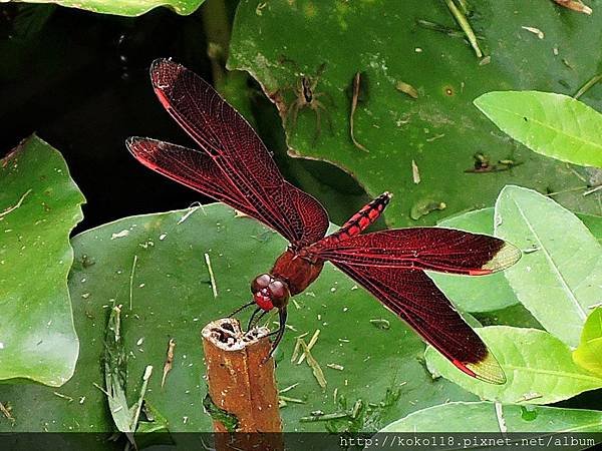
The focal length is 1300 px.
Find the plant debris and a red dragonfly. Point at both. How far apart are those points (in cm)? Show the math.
Plant debris: at (356, 99), depth ≈ 24.8 cm
Red dragonfly: at (307, 224), depth ≈ 19.6 cm
Gap in the image plane ≈ 2.6 cm
Depth gap = 24.8 - 19.6 = 5.2 cm
Straight-line distance = √(gap in the image plane² + depth gap²) = √(2.6² + 5.2²) = 5.8 cm
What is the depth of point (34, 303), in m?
0.20
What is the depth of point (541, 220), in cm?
20.4
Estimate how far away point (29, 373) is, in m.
0.19
